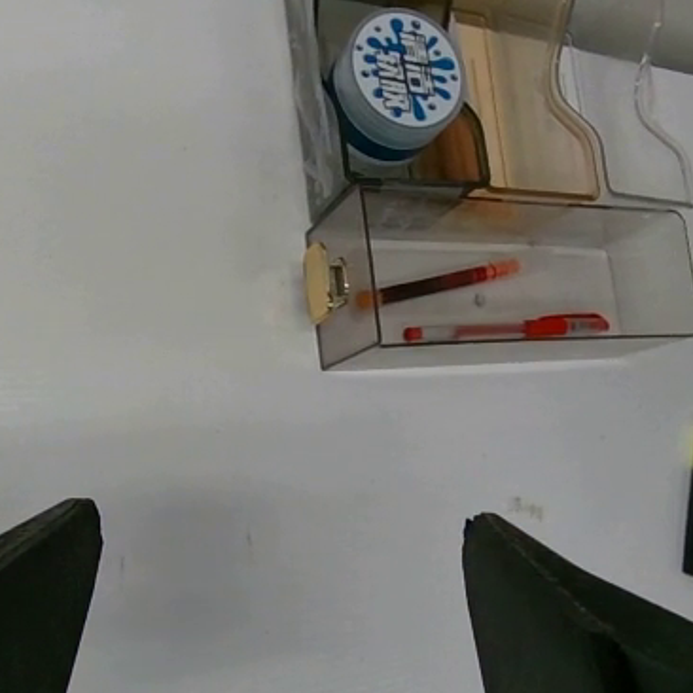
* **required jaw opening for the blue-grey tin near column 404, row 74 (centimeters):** 7.0
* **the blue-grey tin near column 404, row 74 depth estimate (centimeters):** 36.0
